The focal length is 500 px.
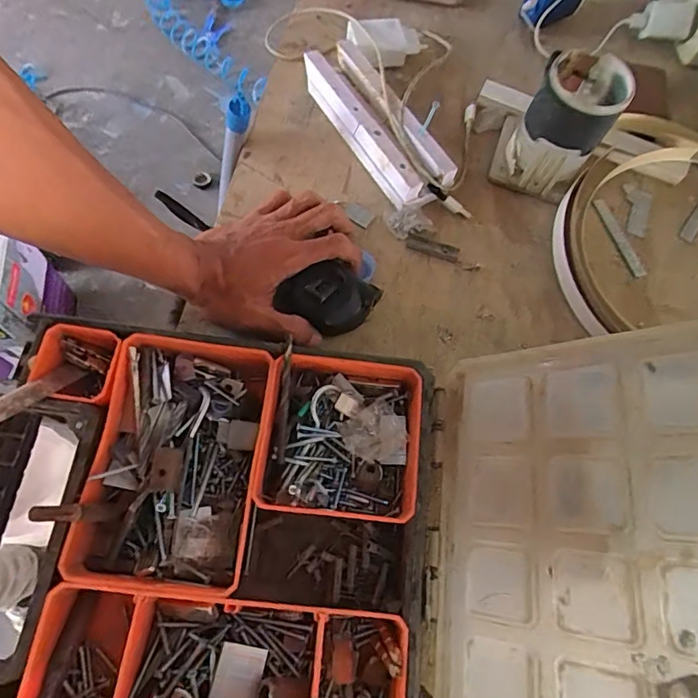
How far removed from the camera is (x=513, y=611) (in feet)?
0.984

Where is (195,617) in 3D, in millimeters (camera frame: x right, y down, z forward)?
(-98, 171, 322)

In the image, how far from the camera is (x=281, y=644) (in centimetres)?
32.4

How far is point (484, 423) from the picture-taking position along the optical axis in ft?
1.152

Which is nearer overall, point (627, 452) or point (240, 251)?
point (627, 452)

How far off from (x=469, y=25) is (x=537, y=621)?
22.33 inches

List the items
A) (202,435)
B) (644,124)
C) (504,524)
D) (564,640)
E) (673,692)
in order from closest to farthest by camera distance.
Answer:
1. (673,692)
2. (564,640)
3. (504,524)
4. (202,435)
5. (644,124)

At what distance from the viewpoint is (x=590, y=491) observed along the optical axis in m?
0.293

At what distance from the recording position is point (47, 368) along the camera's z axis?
36.9cm

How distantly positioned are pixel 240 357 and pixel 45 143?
6.95 inches

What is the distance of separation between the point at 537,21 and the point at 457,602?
56.5 cm

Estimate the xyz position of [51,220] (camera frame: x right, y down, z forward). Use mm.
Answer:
(-167, -72, 283)

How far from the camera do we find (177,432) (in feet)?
1.153

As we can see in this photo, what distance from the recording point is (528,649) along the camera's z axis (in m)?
0.288

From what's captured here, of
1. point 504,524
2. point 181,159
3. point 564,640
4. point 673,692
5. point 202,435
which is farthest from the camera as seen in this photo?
point 181,159

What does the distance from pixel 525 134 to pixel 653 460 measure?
12.00 inches

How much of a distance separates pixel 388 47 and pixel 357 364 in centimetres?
35.9

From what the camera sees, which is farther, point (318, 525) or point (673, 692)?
point (318, 525)

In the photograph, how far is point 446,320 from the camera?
17.34 inches

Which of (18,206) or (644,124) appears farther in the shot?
(644,124)

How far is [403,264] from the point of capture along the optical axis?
1.515 feet

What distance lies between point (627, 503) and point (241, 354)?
0.263 m

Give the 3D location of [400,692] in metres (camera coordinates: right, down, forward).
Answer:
(0.030, 0.203, 0.298)
